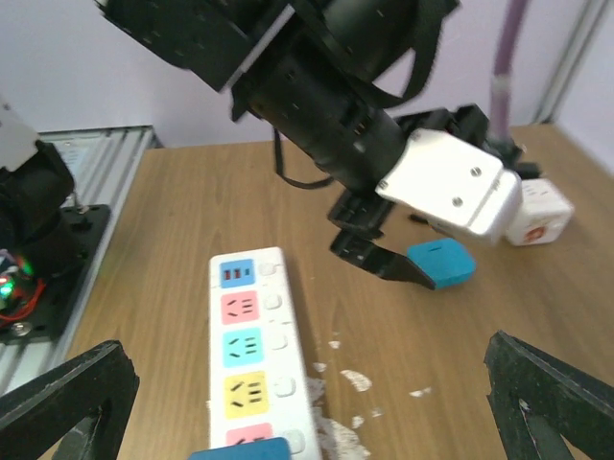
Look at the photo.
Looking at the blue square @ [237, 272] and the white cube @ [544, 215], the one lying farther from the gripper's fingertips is the white cube.
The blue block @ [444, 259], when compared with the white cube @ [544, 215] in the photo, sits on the left.
